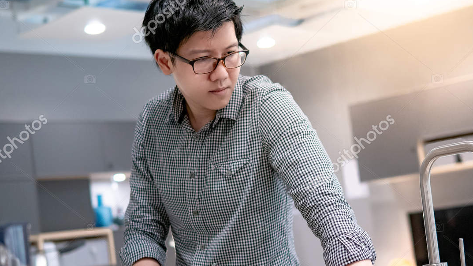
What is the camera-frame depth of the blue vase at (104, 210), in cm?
571.5
